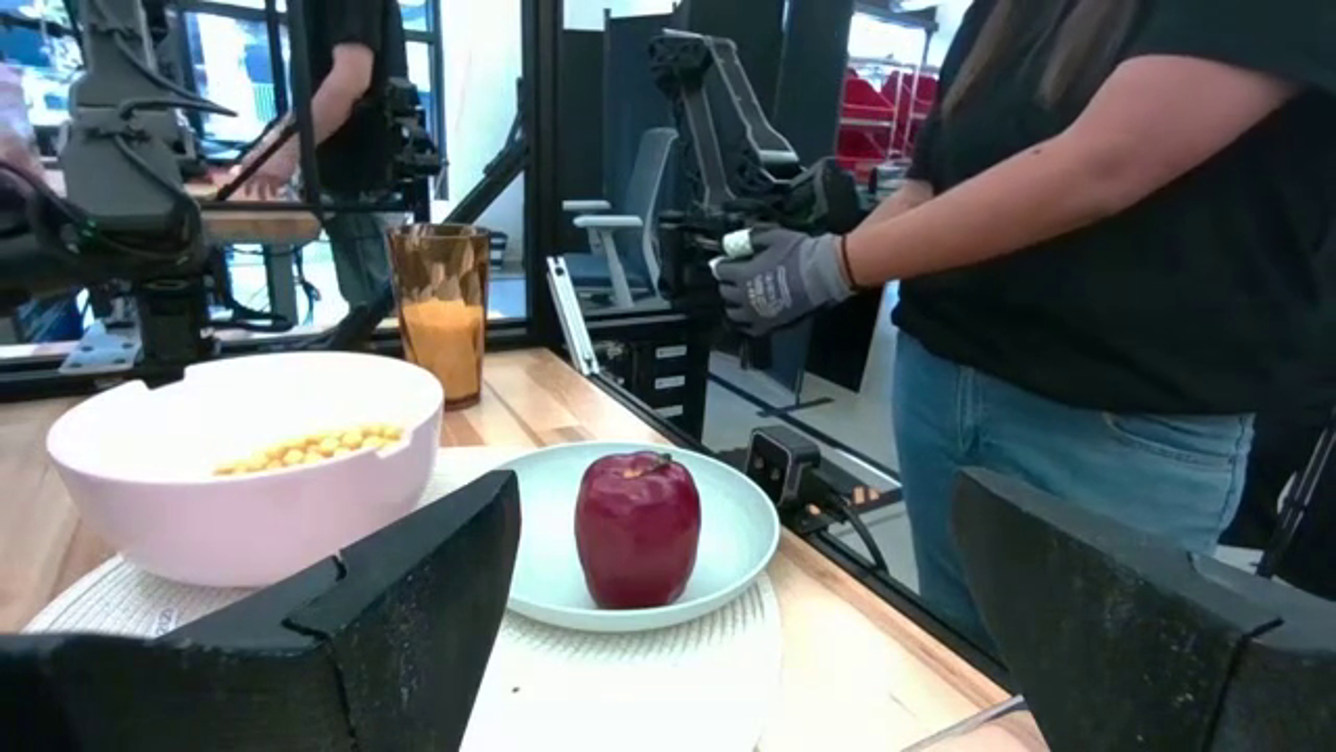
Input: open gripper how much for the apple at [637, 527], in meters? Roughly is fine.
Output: 0.06
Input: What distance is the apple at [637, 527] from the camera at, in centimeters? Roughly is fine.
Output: 32
